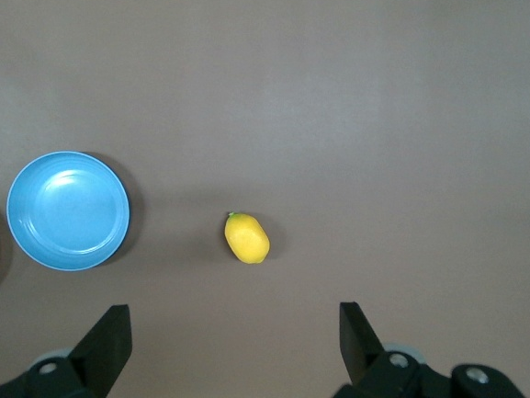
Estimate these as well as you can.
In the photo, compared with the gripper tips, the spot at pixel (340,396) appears lower.
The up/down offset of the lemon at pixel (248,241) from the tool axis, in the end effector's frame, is 81 mm down.
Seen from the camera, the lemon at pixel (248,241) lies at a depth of 550 mm.
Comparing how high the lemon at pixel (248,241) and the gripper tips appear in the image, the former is higher.
